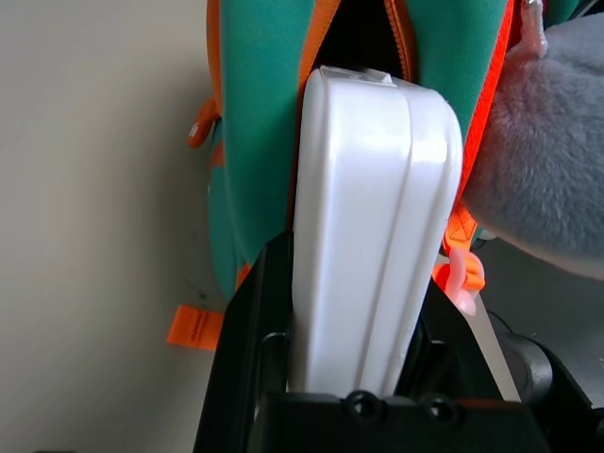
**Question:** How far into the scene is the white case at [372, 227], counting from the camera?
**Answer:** It's roughly 7.4 centimetres from the lens.

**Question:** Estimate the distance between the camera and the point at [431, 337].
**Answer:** Depth: 8.6 centimetres.

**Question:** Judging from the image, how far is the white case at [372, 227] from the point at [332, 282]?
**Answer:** It's about 1.5 centimetres.

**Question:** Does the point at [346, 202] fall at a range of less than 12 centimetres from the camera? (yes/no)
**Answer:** yes

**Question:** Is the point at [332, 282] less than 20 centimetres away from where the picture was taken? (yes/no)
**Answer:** yes

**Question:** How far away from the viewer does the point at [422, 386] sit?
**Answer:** The depth is 9.1 centimetres.

